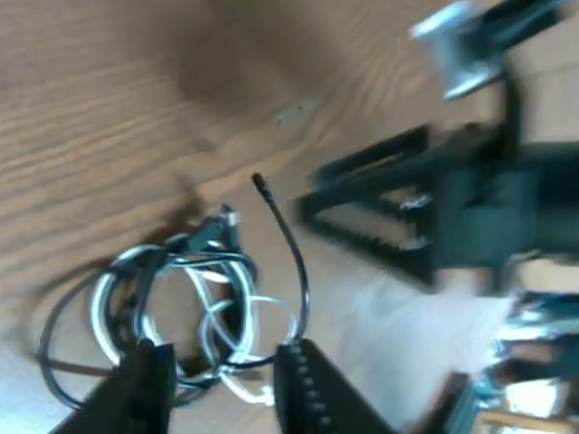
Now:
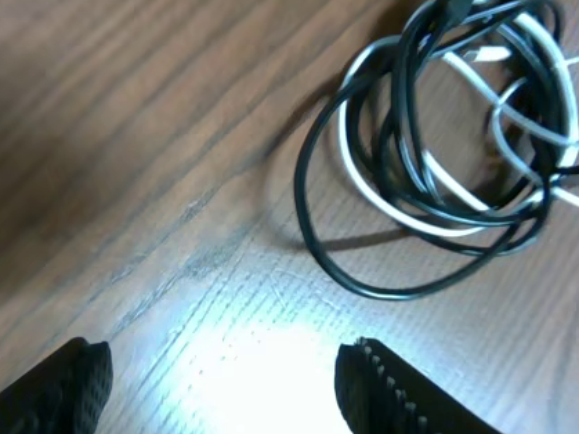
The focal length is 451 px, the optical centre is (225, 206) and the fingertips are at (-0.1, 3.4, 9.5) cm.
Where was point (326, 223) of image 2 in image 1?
[66, 349]
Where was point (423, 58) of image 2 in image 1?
[166, 266]
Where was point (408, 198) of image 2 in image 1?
[127, 351]
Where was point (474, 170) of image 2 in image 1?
[182, 347]
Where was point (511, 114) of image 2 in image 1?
[213, 320]
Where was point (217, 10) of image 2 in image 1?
[50, 191]
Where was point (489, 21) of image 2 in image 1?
[217, 258]
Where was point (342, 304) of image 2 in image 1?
[53, 412]
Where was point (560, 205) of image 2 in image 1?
[224, 386]
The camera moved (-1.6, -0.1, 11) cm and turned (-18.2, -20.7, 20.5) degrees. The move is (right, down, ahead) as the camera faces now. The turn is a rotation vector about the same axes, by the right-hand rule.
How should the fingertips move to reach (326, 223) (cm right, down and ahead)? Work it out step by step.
In image 1: (66, 349)
Lens distortion: small
With the camera's turn undone = (66, 349) rotated by (18.2, 20.7, -20.5) degrees = (266, 214)
Parallax in x = 266 - 326 = -60 px
Pixels from centre = 266 - 225 = 41 px
Depth = (focal length * move right - pixels from centre * move ahead) / parallax = (451 * (-1.6) - 41 * 11) / (-60) = (-721.6 - 451) / (-60) = -1172.6 / (-60) = 19.5 cm
Right of the camera = (x - centre x) * depth / focal length = (326 - 225) * 19.5 / 451 = 4.4 cm
Down from the camera = (y - centre y) * depth / focal length = (223 - 206) * 19.5 / 451 = 0.7 cm
From the fingertips = (right, down, depth) - fingertips = (4.4, 0.7, 19.5) - (-0.1, 3.4, 9.5) = (4.5, -2.7, 10.0) cm
Between the fingers? no
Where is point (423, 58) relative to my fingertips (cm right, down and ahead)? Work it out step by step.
In image 1: (166, 266)
Lens distortion: small
With the camera's turn undone = (166, 266) rotated by (18.2, 20.7, -20.5) degrees = (328, 110)
Parallax in x = 328 - 423 = -95 px
Pixels from centre = 328 - 225 = 103 px
Depth = (focal length * move right - pixels from centre * move ahead) / parallax = (451 * (-1.6) - 103 * 11) / (-95) = (-721.6 - 1133) / (-95) = -1854.6 / (-95) = 19.5 cm
Right of the camera = (x - centre x) * depth / focal length = (423 - 225) * 19.5 / 451 = 8.6 cm
Down from the camera = (y - centre y) * depth / focal length = (58 - 206) * 19.5 / 451 = -6.4 cm
From the fingertips = (right, down, depth) - fingertips = (8.6, -6.4, 19.5) - (-0.1, 3.4, 9.5) = (8.7, -9.8, 10.0) cm
Between the fingers? no
